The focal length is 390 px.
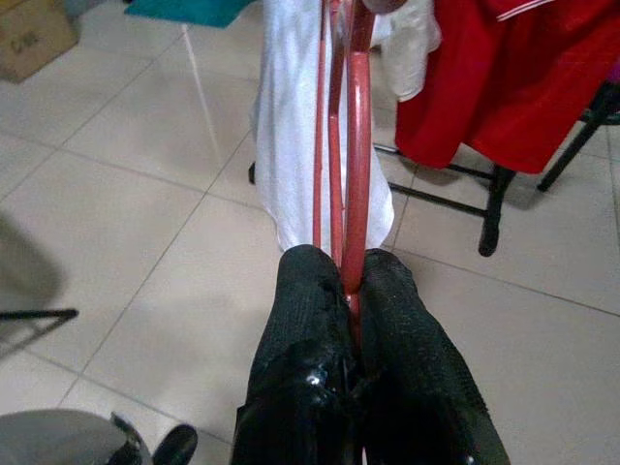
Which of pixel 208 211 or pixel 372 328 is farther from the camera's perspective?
pixel 208 211

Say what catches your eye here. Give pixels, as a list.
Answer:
- hanger [348, 145]

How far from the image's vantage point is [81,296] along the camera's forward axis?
0.948 meters

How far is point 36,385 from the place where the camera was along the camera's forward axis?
842mm

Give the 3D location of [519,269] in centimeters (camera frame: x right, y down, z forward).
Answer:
(50.3, 10.2, 91.9)

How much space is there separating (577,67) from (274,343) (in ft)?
2.675

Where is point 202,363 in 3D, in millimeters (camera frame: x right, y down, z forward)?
(-227, 293, 829)

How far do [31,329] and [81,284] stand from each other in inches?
5.62

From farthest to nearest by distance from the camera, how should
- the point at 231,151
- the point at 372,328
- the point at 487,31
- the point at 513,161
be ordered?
1. the point at 231,151
2. the point at 513,161
3. the point at 487,31
4. the point at 372,328

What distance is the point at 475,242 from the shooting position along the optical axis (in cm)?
96.2

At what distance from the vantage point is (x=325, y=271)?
0.080 meters

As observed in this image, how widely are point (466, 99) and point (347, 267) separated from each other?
2.618 ft

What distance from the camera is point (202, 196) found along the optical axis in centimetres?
109.9

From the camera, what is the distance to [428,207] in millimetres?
1029

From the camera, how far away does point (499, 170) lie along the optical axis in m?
1.001

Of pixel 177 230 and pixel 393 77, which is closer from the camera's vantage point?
pixel 393 77

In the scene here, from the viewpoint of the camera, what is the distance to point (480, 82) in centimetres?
74.2

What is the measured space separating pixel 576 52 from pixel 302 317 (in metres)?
0.805
